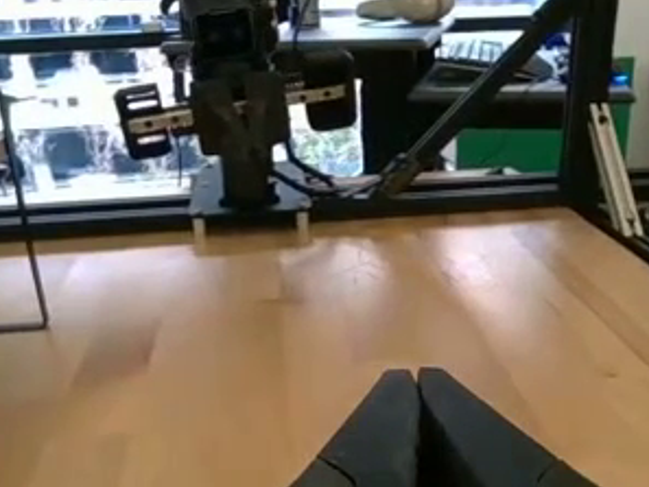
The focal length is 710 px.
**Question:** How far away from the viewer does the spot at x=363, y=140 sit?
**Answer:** 1228 mm

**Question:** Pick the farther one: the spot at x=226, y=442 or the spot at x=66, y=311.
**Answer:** the spot at x=66, y=311

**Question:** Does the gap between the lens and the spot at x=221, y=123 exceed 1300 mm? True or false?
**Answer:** false

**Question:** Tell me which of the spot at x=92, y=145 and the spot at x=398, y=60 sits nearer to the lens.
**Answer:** the spot at x=398, y=60

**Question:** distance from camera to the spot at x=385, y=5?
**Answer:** 1464 mm

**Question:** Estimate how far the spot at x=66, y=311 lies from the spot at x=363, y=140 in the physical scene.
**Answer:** 747 mm

